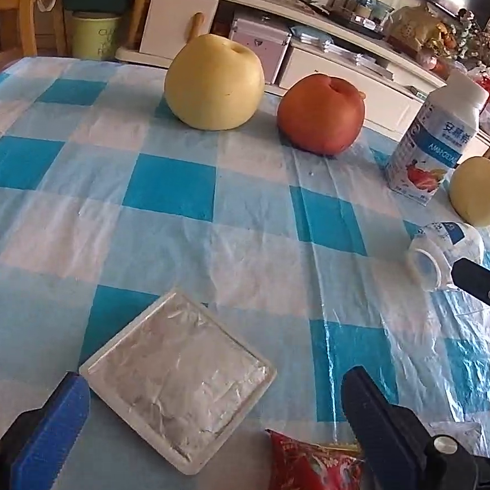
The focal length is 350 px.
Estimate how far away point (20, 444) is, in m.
0.068
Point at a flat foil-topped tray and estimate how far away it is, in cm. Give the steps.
Position in the image: (179, 380)
Edge pixels: (126, 327), (236, 428)
Apparent span = sqrt((236 - 126)^2 + (428 - 327)^2) = 149 px
Physical span ≈ 6.3 cm
Depth = focal length * physical span / apparent span = 350 * 6.3 / 149 = 14.8 cm
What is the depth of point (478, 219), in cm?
29.4
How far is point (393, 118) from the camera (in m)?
1.218
